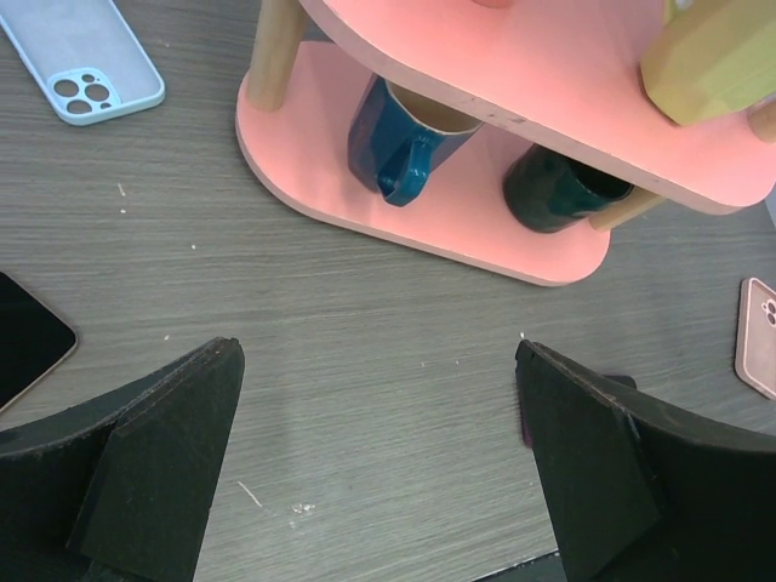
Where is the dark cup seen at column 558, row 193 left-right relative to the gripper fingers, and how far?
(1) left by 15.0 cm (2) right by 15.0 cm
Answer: (2)
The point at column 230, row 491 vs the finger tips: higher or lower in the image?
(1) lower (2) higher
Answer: (1)
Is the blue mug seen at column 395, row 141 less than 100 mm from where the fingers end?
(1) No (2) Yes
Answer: (1)
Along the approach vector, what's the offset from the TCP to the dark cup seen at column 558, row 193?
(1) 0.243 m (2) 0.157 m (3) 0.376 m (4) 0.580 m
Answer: (1)
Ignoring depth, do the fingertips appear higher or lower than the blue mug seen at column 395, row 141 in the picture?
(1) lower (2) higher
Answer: (1)
